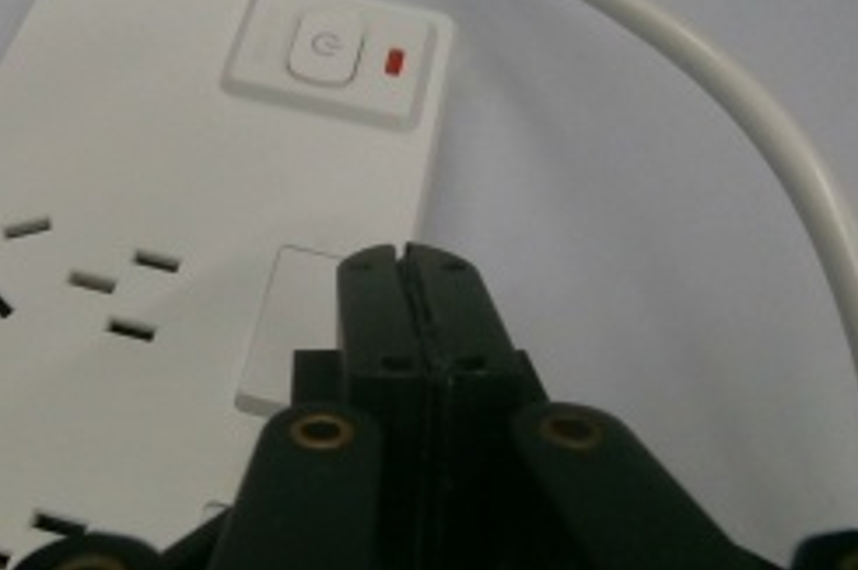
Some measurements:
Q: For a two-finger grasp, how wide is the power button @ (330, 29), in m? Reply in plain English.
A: Probably around 0.012 m.
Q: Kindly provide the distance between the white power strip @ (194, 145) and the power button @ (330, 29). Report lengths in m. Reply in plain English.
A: I'd say 0.037 m.
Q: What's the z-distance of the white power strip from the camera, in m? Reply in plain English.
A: Looks like 0.138 m.
